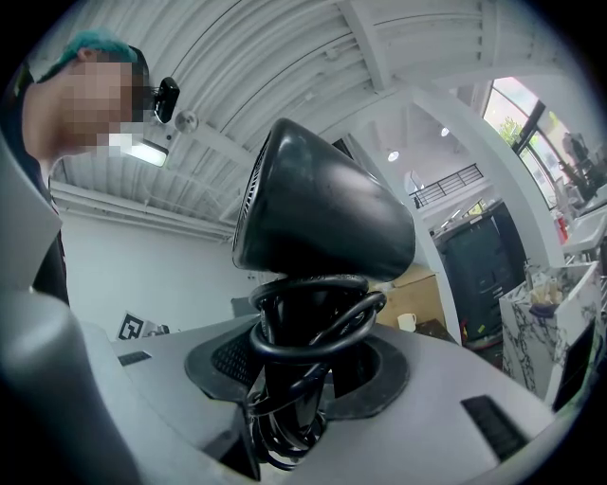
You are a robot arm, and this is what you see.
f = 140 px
- How far into the scene is the spot at (176, 267), counting from the camera? Measure in m.
- ~1.70 m
- Tell me how far into the scene the spot at (207, 259) sits, measured from the camera. Measure in m.
- ~2.18 m
- depth of the spot at (182, 317)
Measure in m.
- ~1.47 m
- Can you estimate how far the spot at (398, 121) is from the spot at (398, 185)? Measure in m.
- ~3.40 m
- How far does the spot at (398, 121) lie from the point of view of this shot? Measure in m.
- ~2.58 m
- Depth of the spot at (184, 238) from the viewer? Measure in m.
- ~1.98 m
- What distance is the spot at (218, 189) from the camera at? Measure in m.
- ~1.80 m
- how far away is the spot at (398, 185) from the camera in this shot
Measure in m.
- ~1.01 m
